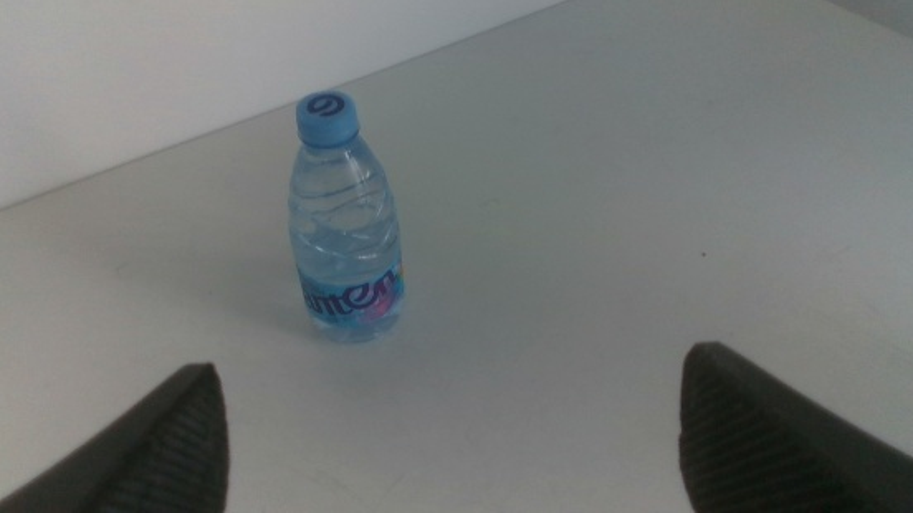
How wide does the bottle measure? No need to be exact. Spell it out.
Sixty millimetres.

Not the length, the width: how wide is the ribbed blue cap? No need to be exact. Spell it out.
Thirty millimetres.

